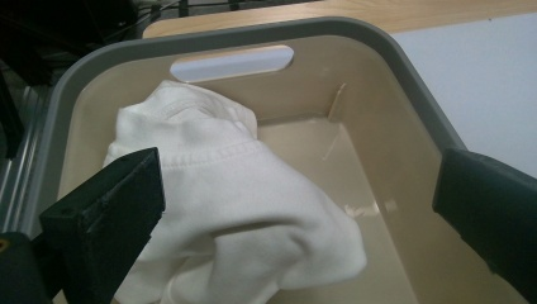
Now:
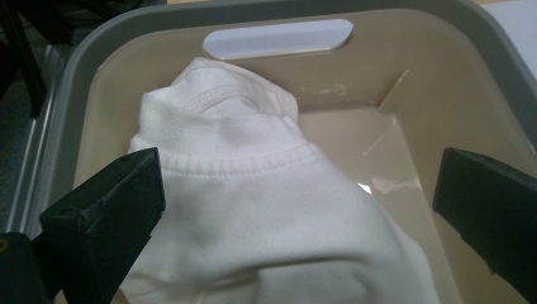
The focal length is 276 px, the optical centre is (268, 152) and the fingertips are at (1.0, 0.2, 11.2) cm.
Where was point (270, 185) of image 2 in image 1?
[221, 171]
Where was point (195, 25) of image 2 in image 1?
[163, 55]
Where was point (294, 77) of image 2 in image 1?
[251, 96]
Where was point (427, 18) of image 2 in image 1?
[349, 42]
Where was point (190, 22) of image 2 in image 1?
[159, 52]
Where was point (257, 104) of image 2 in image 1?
[214, 114]
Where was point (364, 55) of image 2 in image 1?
[306, 73]
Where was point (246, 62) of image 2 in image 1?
[207, 84]
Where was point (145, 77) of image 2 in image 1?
[120, 98]
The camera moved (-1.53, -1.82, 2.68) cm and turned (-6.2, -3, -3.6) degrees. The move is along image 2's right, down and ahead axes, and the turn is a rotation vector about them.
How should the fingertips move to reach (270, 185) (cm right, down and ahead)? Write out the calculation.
Same point in image 1: (221, 171)
Lens distortion: small
With the camera's turn undone = (221, 171) rotated by (6.2, 3, 3.6) degrees = (236, 139)
Shift in y = 139 - 185 = -46 px
Pixels from centre = 139 - 152 = -13 px
Depth = (focal length × move down - pixels from centre × move ahead) / shift = (276 × (-1.82) - (-13) × 2.68) / (-46) = (-502.32 - (-34.84)) / (-46) = -467.48 / (-46) = 10.2 cm
Right of the camera = (x - centre x) × depth / focal length = (270 - 268) × 10.2 / 276 = 0.1 cm
Down from the camera = (y - centre y) × depth / focal length = (185 - 152) × 10.2 / 276 = 1.2 cm
Offset = (right, down, depth) - fingertips = (0.1, 1.2, 10.2) - (1.0, 0.2, 11.2) = (-0.9, 1.0, -1.0) cm
Would closing now pinch that exact spot? yes
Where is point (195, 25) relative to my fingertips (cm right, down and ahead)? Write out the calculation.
Same point in image 1: (163, 55)
Lens distortion: small
With the camera's turn undone = (163, 55) rotated by (6.2, 3, 3.6) degrees = (182, 16)
Shift in x = 182 - 195 = -13 px
Pixels from centre = 182 - 268 = -86 px
Depth = (focal length × move right - pixels from centre × move ahead) / shift = (276 × (-1.53) - (-86) × 2.68) / (-13) = (-422.28 - (-230.48)) / (-13) = -191.8 / (-13) = 14.8 cm
Right of the camera = (x - centre x) × depth / focal length = (195 - 268) × 14.8 / 276 = -3.9 cm
Down from the camera = (y - centre y) × depth / focal length = (25 - 152) × 14.8 / 276 = -6.8 cm
Offset = (right, down, depth) - fingertips = (-3.9, -6.8, 14.8) - (1.0, 0.2, 11.2) = (-4.9, -7.0, 3.6) cm
Would closing now pinch that exact spot? no
